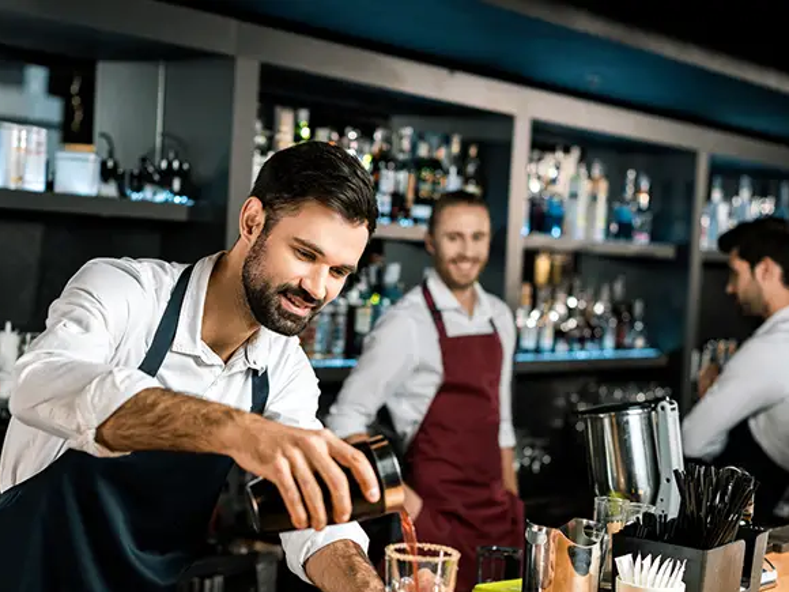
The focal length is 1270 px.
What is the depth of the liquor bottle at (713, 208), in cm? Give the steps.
Edge pixels: (716, 175), (714, 250)
Actual size ≈ 34.5 cm
Apparent size = √((716 - 714)² + (250 - 175)²) = 75 px
Depth = focal length × actual size / apparent size = 1270 × 34.5 / 75 = 584.2 cm
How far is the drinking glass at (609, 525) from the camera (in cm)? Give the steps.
Edge pixels: (608, 497), (608, 589)
Actual size ≈ 15.3 cm
Apparent size = 589 - 497 = 92 px
Depth = focal length × actual size / apparent size = 1270 × 15.3 / 92 = 211.2 cm
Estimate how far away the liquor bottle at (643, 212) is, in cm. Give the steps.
Edge pixels: (643, 173), (642, 244)
Actual size ≈ 30.6 cm
Apparent size = √((643 - 642)² + (244 - 173)²) = 71 px
Depth = focal length × actual size / apparent size = 1270 × 30.6 / 71 = 547.4 cm
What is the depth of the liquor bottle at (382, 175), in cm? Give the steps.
Edge pixels: (384, 129), (384, 222)
Actual size ≈ 30.8 cm
Apparent size = 222 - 129 = 93 px
Depth = focal length × actual size / apparent size = 1270 × 30.8 / 93 = 420.6 cm
